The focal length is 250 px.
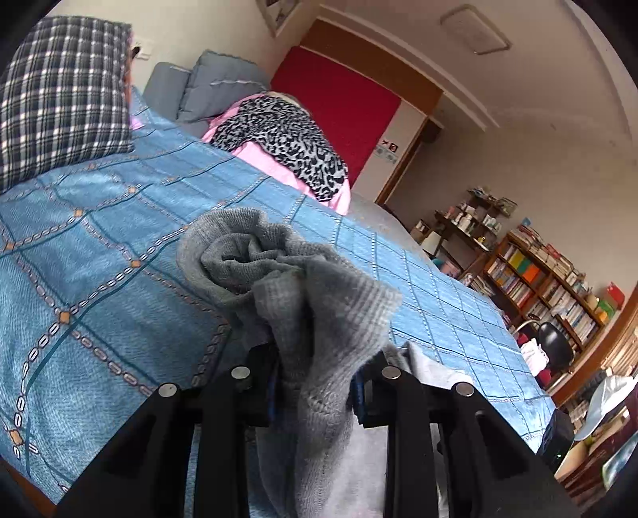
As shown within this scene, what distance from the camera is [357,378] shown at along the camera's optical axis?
0.258 ft

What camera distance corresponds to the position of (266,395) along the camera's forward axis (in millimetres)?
70

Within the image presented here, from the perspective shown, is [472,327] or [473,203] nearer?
[472,327]

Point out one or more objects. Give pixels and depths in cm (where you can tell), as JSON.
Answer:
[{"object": "blue patterned bedspread", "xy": [100, 255]}, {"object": "soft grey knit pants", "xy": [295, 287]}, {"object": "leopard-print blanket", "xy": [279, 144], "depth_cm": 102.2}, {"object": "navy plaid pillow", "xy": [64, 96]}]

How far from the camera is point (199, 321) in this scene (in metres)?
0.238

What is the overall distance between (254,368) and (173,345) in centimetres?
16.1

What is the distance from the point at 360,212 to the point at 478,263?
1663 mm

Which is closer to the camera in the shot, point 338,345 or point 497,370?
point 338,345

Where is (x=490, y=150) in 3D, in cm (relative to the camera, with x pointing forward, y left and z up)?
(305.7, -296.1, 192.1)

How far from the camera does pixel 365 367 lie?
0.083 m

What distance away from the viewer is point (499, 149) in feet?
9.380

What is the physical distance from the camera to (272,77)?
2767 mm

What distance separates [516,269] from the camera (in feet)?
6.683

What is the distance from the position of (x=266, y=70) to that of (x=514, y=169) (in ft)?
12.099

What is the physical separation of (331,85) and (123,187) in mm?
3600

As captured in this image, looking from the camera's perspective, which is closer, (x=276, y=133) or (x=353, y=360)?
(x=353, y=360)

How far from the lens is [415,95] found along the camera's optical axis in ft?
10.098

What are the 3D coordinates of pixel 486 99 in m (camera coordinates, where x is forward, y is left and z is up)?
(2.556, -2.761, 2.654)
